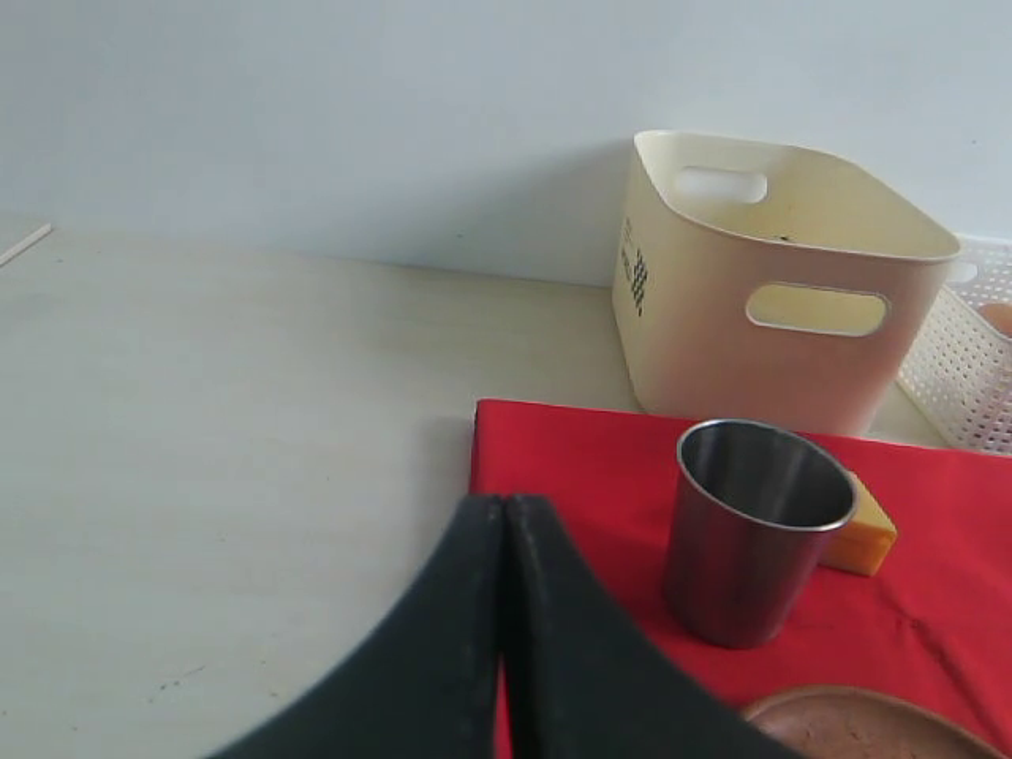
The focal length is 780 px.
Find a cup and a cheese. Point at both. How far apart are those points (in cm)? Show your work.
Cup: at (764, 497), depth: about 36.5 cm
Cheese: at (859, 549), depth: about 39.0 cm
Offset in the image plane: about 6.3 cm
Depth offset = 39.0 - 36.5 = 2.5 cm
Total distance = sqrt(offset in the image plane^2 + depth offset^2) = sqrt(6.3^2 + 2.5^2) = 6.8 cm
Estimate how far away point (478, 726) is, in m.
0.062
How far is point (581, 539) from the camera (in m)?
0.393
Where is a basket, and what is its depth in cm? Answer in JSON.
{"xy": [778, 277], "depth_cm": 44.0}
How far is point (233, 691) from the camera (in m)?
0.322
